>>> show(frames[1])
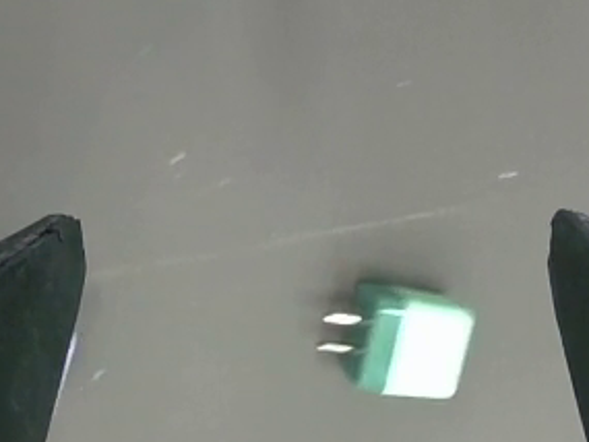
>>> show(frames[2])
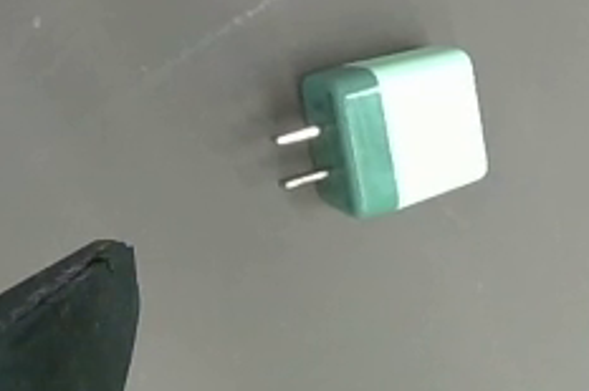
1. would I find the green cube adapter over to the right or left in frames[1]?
right
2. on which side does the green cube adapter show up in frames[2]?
right
